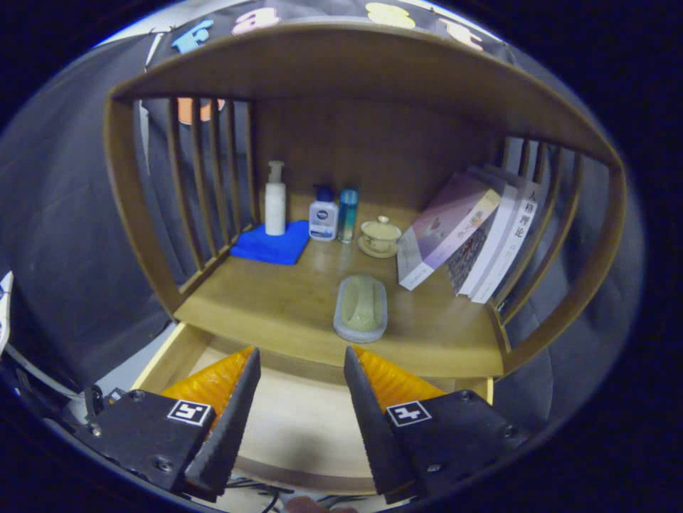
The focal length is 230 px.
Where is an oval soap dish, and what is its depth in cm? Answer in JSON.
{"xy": [361, 308], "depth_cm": 28.3}
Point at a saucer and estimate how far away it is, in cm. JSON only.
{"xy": [380, 255], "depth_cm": 44.0}
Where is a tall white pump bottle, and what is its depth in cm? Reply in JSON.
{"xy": [274, 199], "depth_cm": 45.8}
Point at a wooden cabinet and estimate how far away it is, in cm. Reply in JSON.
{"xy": [131, 206], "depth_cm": 19.9}
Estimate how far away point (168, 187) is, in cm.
85.2
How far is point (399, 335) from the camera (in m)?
0.287
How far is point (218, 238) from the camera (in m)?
0.425
